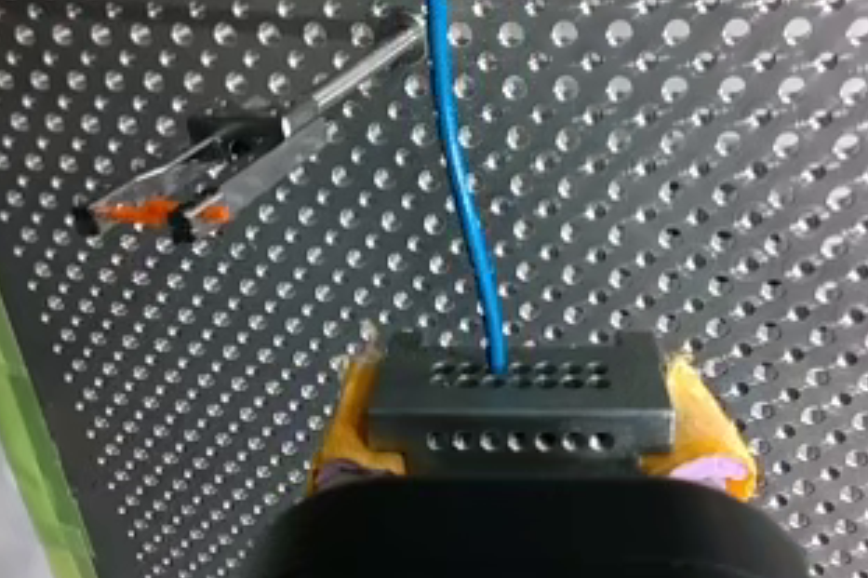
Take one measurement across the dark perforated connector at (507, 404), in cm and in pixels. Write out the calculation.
Real size ~ 4.1 cm
Opposite edges: (367, 404), (668, 404)
Size in pixels = 668 - 367 = 301 px
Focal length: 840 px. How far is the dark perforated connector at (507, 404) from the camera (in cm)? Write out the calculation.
Distance from the camera = focal length * real size / size in pixels = 840 * 4.1 / 301 = 11.4 cm
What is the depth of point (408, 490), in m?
0.084
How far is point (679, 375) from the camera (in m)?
0.128
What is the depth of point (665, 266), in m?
0.340
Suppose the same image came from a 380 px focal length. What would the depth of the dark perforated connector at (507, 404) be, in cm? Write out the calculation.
Distance from the camera = focal length * real size / size in pixels = 380 * 4.1 / 301 = 5.2 cm
